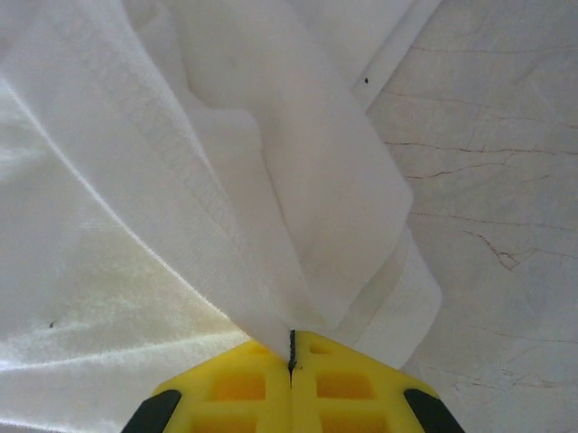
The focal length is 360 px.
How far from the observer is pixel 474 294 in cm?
11.8

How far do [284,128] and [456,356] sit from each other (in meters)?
0.100

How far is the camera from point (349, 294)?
11.5cm

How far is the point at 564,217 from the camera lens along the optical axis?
0.358 ft

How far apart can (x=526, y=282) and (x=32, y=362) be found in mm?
165

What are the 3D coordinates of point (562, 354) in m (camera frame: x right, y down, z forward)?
(0.097, 0.048, 0.123)

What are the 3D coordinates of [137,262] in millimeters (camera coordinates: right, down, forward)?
(-45, 14, 108)

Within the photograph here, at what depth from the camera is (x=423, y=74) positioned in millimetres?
100

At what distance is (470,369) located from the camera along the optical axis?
127 mm

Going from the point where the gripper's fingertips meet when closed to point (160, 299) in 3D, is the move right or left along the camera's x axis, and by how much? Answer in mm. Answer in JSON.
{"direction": "left", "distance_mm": 40}

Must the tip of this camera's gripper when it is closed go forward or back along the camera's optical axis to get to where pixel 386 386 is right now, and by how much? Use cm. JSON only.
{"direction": "back", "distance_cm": 2.9}

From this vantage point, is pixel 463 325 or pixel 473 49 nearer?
pixel 473 49

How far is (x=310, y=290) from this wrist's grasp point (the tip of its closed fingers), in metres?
0.023

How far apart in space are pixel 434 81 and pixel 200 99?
6.7 cm

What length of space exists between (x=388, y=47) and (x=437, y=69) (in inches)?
0.60

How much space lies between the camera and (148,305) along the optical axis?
11.1 cm

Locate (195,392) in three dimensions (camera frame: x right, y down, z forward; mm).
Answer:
(-16, 31, 63)

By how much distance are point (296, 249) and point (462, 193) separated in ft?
0.177

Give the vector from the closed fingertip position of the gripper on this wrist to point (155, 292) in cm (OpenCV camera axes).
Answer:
(-4.2, -1.2, 1.7)

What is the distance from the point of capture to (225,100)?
10.4 cm

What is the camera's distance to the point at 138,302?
11.1 centimetres

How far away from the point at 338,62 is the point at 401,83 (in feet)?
0.062

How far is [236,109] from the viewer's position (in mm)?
104
